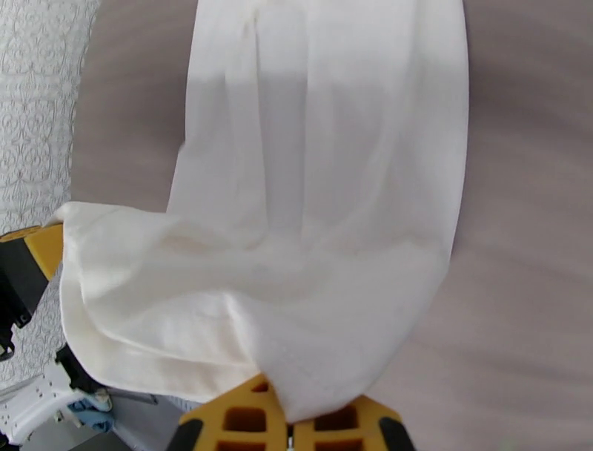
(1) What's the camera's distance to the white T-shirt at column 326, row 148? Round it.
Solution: 25 centimeters
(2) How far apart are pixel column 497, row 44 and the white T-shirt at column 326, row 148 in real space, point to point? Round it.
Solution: 18 centimeters
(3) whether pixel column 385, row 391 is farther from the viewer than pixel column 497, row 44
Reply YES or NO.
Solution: YES
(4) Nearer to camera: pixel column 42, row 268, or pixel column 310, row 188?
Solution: pixel column 42, row 268
